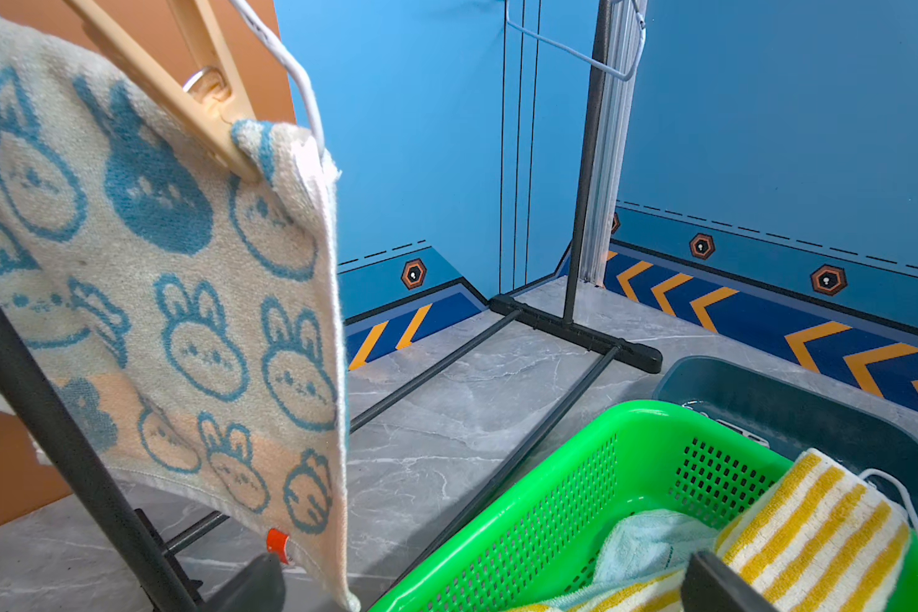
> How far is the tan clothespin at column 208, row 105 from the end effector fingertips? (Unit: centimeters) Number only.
15.3
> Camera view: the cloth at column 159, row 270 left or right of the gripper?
left
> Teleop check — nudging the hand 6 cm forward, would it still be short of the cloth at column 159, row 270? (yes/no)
yes
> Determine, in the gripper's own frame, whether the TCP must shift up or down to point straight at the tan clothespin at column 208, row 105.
up
